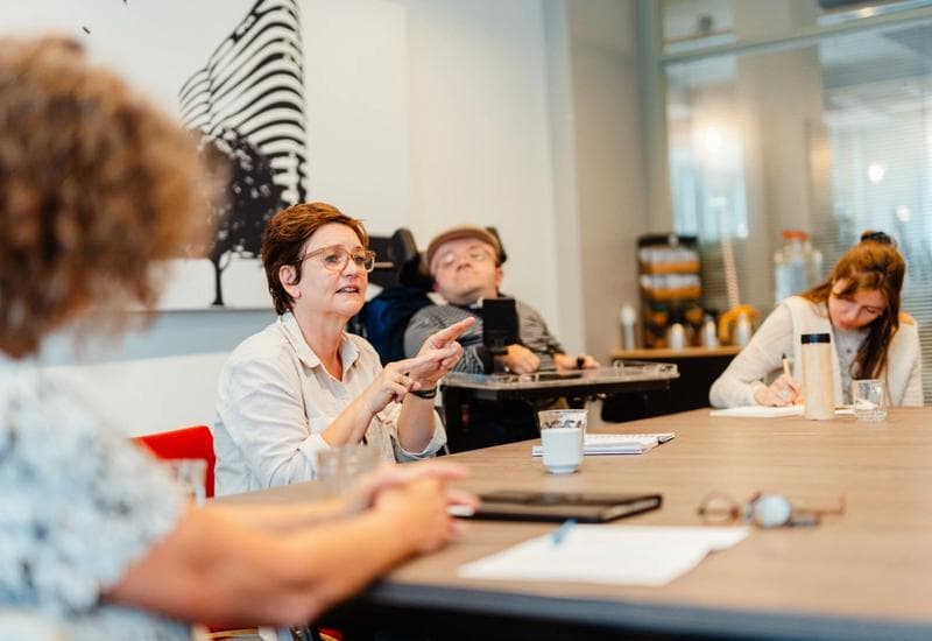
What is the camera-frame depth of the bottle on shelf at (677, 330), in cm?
648.0
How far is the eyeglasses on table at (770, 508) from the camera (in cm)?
149.4
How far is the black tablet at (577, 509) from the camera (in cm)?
161.0
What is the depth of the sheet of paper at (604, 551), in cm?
131.1
